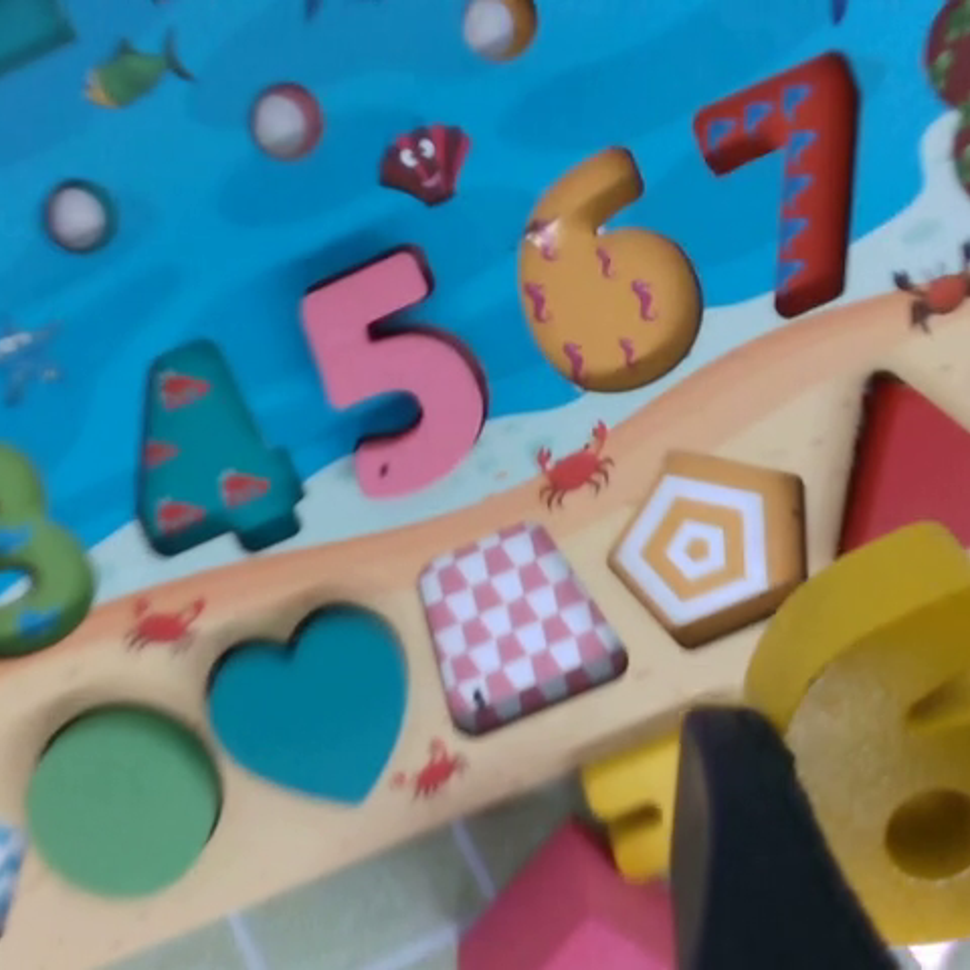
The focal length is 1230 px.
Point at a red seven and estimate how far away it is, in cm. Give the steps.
Position in the image: (791, 172)
Edges: (763, 82), (846, 264)
Size in the image = √((846 − 763)² + (264 − 82)²) = 200 px
Physical size ≈ 3.3 cm
Depth = focal length × physical size / size in the image = 1230 × 3.3 / 200 = 20.3 cm
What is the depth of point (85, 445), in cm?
21.2
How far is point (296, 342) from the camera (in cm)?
20.7
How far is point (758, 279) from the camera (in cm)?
20.7
